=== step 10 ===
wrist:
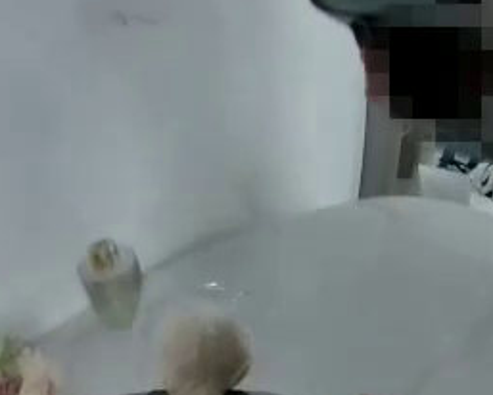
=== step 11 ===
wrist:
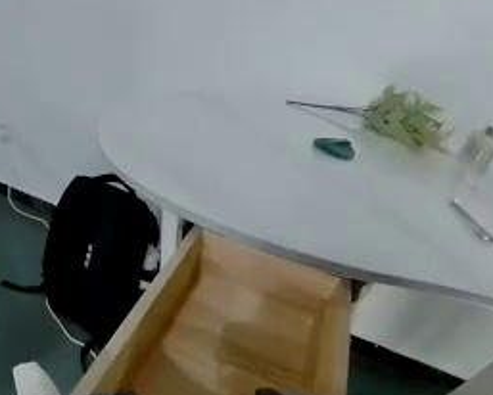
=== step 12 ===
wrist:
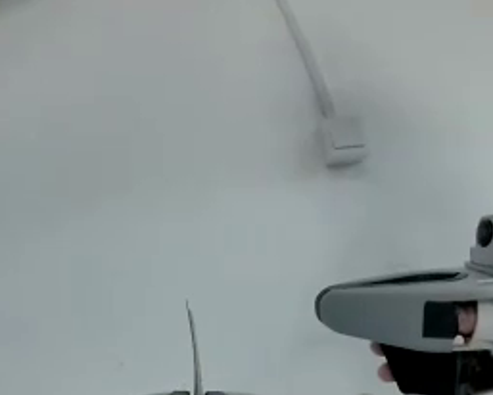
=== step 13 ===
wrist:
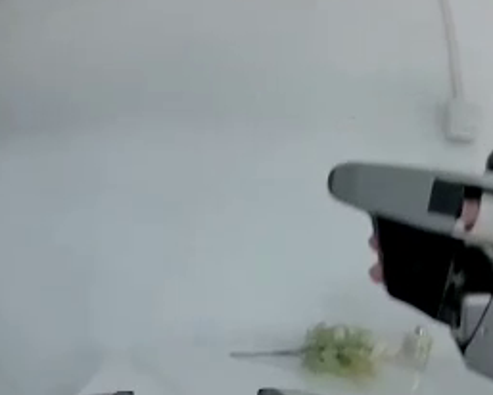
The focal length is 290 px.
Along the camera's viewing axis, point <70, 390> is 0.770 meters out.
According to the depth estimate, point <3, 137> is 0.925 meters from the camera.
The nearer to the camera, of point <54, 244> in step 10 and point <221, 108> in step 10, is point <54, 244> in step 10.
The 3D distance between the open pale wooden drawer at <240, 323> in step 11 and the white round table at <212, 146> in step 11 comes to 0.247 meters.
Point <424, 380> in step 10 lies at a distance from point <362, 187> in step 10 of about 1.024 meters.
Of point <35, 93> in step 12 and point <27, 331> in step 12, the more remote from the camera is point <35, 93> in step 12.
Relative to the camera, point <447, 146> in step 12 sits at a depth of 0.648 meters.
